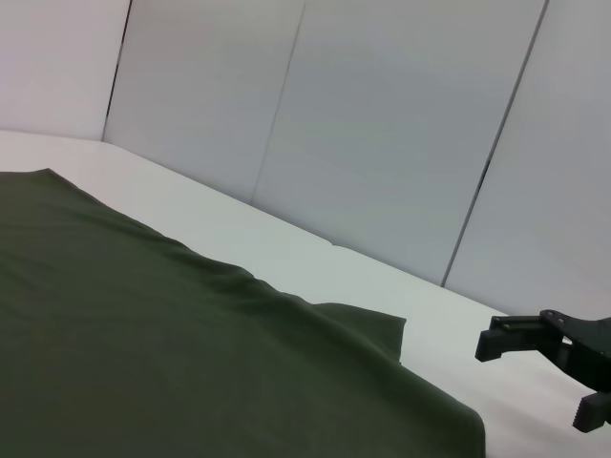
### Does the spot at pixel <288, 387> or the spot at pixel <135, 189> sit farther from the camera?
The spot at pixel <135, 189>.

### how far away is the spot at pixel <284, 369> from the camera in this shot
453 millimeters.

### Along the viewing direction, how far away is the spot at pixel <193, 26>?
1037 millimeters.

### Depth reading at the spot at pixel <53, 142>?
1022 millimeters.

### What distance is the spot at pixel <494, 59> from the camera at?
803 millimeters.

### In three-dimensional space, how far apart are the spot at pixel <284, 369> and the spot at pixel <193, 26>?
772 millimeters.

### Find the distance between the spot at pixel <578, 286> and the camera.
776 millimeters.

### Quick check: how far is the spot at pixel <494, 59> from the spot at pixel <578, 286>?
326 millimeters.

